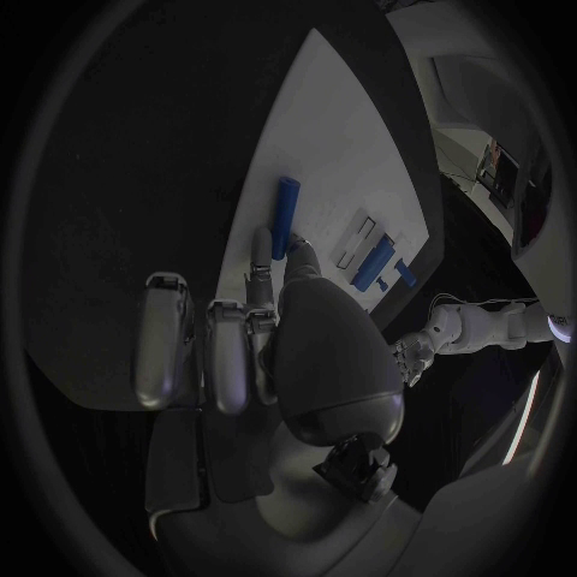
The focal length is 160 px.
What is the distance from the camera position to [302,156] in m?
0.10

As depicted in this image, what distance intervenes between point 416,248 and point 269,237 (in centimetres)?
34.2

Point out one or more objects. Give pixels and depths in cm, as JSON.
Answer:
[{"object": "board", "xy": [349, 134], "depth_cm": 10.0}, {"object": "blue bar", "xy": [285, 216], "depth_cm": 11.2}]

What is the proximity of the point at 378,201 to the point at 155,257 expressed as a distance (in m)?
0.22

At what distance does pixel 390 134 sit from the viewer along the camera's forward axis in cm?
11.0

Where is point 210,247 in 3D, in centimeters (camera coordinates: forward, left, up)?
(11.9, 5.8, 2.6)

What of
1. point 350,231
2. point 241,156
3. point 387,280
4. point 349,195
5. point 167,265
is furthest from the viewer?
point 387,280

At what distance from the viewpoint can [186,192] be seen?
0.09 meters

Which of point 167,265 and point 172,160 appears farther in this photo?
point 167,265

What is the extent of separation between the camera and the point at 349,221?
15.8 cm

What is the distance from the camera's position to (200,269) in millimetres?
127

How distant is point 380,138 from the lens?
0.11m

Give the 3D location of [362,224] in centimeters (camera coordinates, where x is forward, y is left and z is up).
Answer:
(16.6, -8.8, 5.8)

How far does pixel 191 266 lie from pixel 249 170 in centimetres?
7.7

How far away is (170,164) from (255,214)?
6.6 cm

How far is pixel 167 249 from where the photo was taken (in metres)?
0.10

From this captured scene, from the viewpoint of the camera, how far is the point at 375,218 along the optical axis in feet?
0.56

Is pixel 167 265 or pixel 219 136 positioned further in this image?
pixel 167 265
